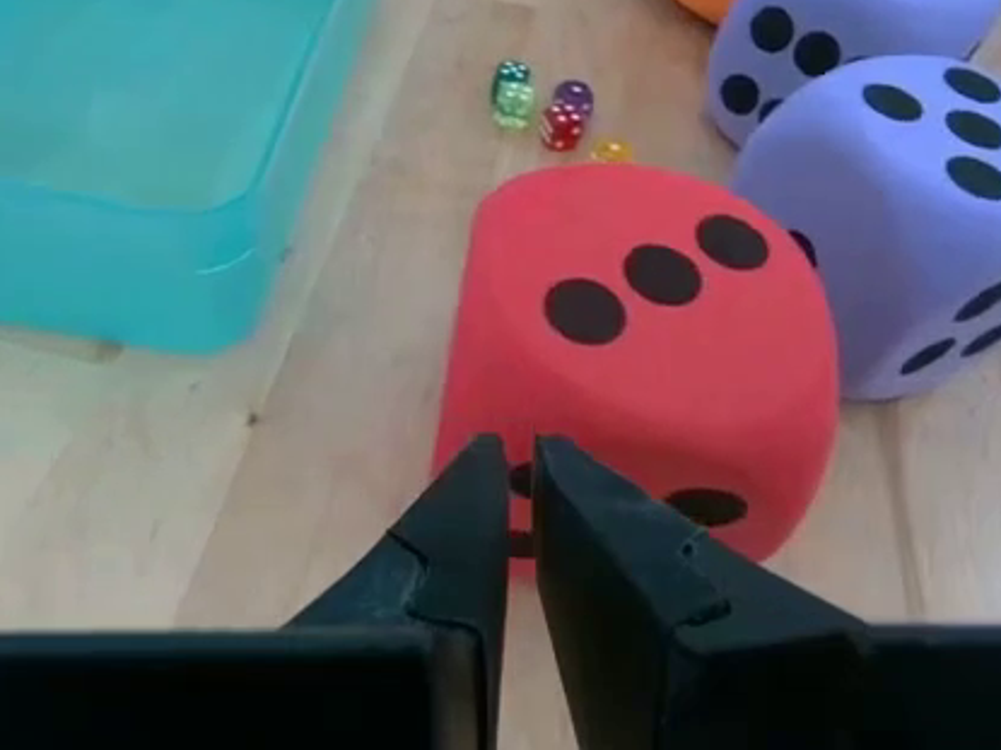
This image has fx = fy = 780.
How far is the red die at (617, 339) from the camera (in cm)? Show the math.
True size ≈ 8.0 cm
Edges: (460, 297), (834, 398)
Size in the image = √((834 − 460)² + (398 − 297)²) = 387 px
Distance from the camera = focal length × true size / size in the image = 780 × 8.0 / 387 = 16.1 cm
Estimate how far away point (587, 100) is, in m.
0.321
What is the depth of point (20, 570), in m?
0.194
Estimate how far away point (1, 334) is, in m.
0.234
